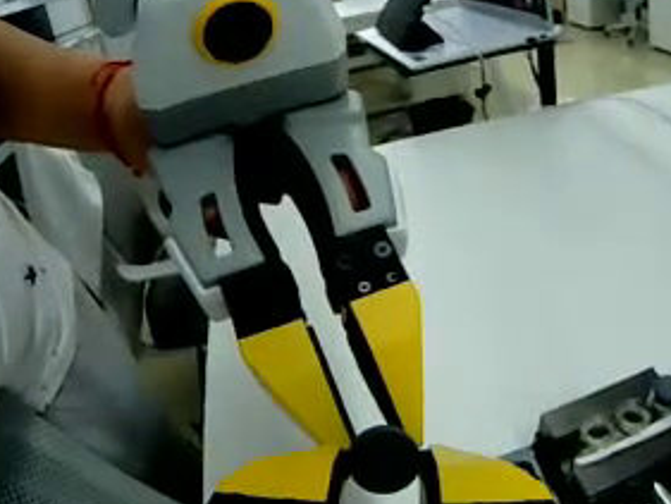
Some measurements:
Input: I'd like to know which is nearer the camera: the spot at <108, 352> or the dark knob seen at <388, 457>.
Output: The dark knob seen at <388, 457>
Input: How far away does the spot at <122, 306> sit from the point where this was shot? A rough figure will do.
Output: 0.92 meters
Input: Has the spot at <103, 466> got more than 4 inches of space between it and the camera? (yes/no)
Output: Yes
